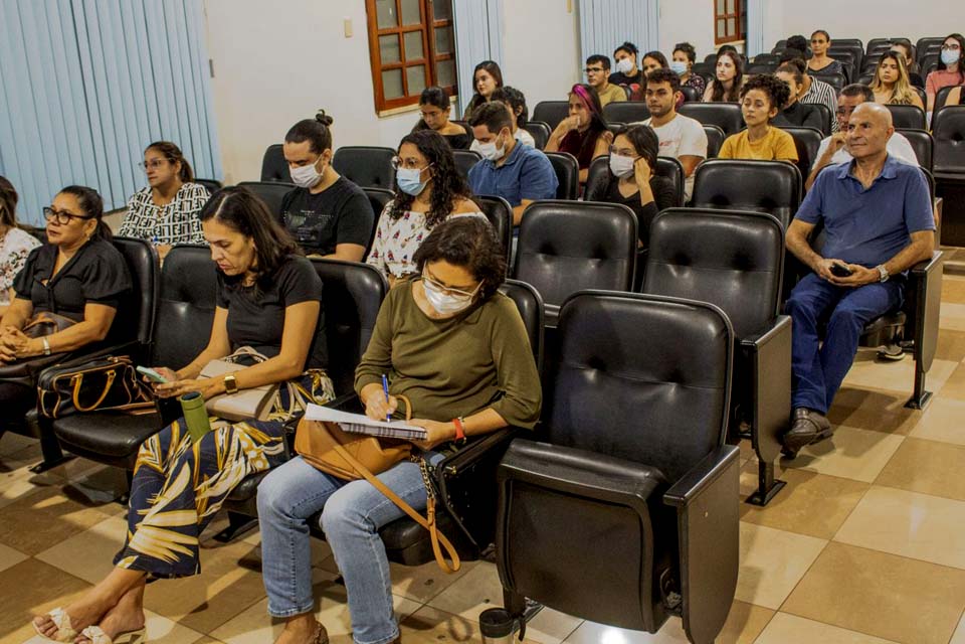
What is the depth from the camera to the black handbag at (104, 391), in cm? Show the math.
Opposite edges: (37, 393), (150, 383)
Actual size across the view ≈ 37.7 cm
Size in pixels = √((150 - 37)² + (393 - 383)²) = 113 px
Focal length ≈ 1020 px
Distance from the camera = focal length × actual size / size in pixels = 1020 × 37.7 / 113 = 340.3 cm
